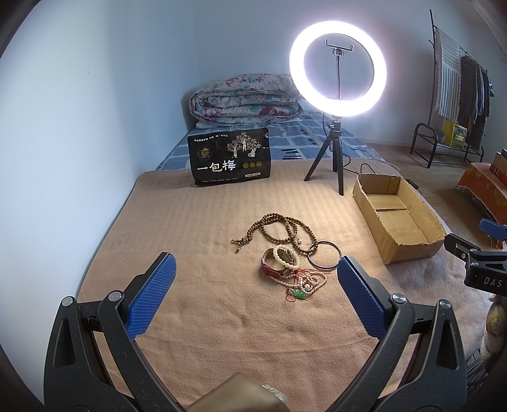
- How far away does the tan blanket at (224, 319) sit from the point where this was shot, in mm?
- That's 266 millimeters.
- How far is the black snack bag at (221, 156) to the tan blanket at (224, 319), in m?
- approx 0.429 meters
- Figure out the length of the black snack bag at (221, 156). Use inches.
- Roughly 9.3 inches.
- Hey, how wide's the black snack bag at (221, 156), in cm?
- roughly 15.2 centimeters
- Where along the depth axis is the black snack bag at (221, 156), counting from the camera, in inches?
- Maybe 21.7 inches.
